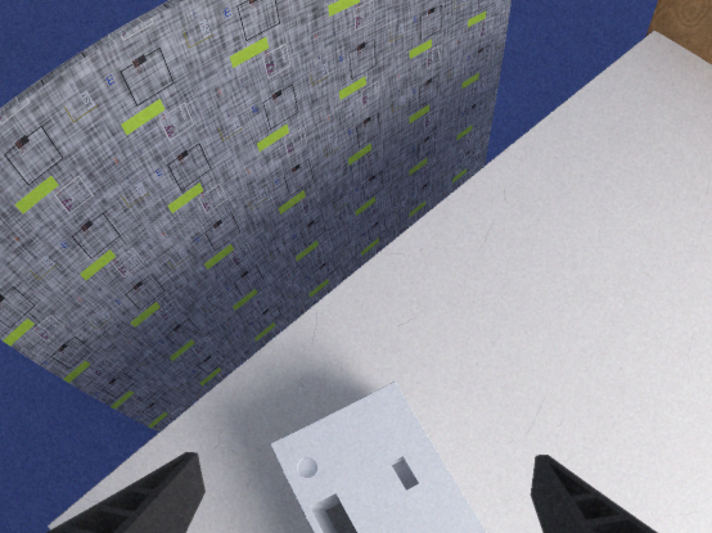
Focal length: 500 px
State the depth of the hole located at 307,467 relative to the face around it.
0.003 m
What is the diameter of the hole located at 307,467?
0.014 m
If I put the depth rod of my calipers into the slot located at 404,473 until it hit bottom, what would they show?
0.016 m
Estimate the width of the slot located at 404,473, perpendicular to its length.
0.010 m
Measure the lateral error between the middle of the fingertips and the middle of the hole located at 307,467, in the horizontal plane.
0.062 m
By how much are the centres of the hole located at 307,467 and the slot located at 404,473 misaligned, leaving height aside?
0.066 m
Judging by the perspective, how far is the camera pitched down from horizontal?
59°
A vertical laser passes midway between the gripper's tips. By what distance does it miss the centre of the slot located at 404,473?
0.028 m
